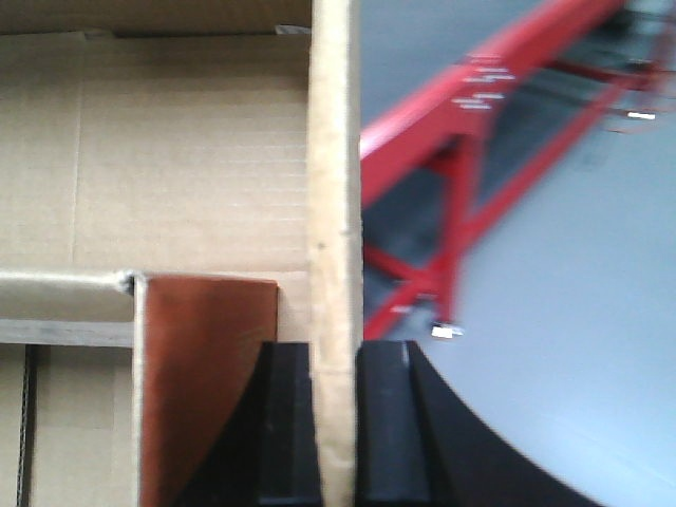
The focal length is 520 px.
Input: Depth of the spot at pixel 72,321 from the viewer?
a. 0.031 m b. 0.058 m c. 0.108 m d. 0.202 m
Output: d
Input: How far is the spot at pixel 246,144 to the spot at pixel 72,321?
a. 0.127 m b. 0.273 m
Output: a
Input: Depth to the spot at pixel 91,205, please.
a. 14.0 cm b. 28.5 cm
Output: b
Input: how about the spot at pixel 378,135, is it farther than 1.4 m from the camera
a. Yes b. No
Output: b
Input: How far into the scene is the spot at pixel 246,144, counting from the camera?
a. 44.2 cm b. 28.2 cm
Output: b
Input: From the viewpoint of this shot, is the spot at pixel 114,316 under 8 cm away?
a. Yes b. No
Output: b
